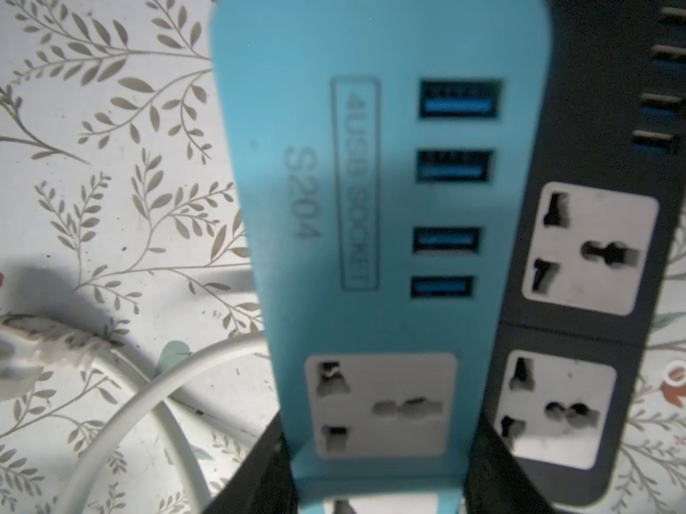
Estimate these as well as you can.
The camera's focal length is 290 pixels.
Looking down the gripper's axis, the fingertips are behind the black power strip @ (636,52) by 2.4 cm.
Measured in the wrist cam image, the black power strip @ (636,52)'s vertical distance from the end effector's aim line is 9.7 cm up.
In the plane normal to the approach direction, the tool must move to align with the teal power strip @ (382,100) by 0.1 cm left and 8.7 cm up.
With the gripper as reference, the black power strip @ (636,52) sits to the right.
The image puts the teal power strip @ (382,100) at a depth of 4.4 cm.
